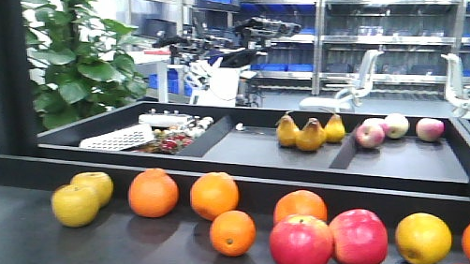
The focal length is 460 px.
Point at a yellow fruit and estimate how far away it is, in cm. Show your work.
Pixel: (422, 236)
Endpoints: (403, 257), (441, 220)
Size in pixels = sqrt((441 - 403)**2 + (257 - 220)**2) = 53 px
Real size ~ 8.2 cm
Distance = focal length * real size / size in pixels = 460 * 8.2 / 53 = 71.2 cm
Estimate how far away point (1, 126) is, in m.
1.082
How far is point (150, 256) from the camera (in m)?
0.760
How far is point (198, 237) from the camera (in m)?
0.836
